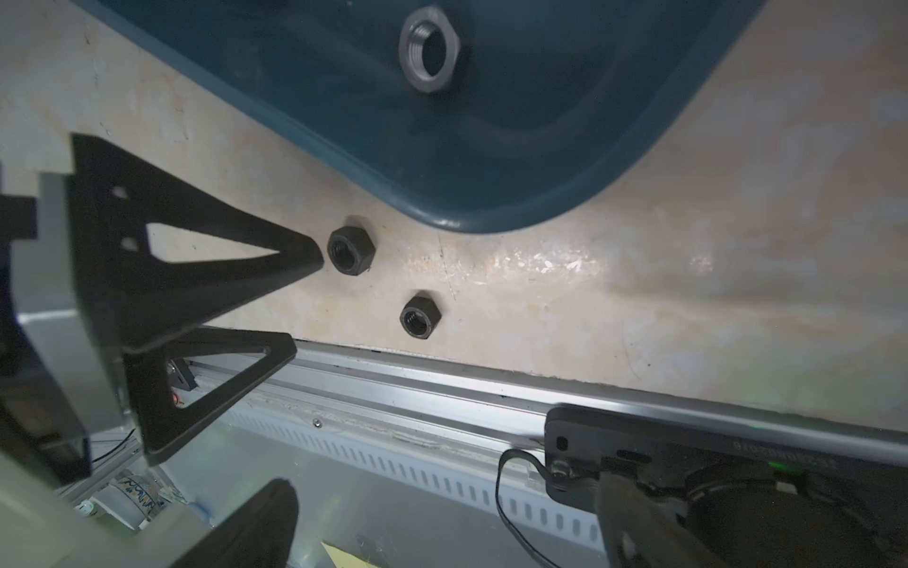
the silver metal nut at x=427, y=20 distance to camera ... 11.7 centimeters
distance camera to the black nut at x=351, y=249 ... 17.8 centimeters
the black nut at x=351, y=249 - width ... 2.6 centimeters
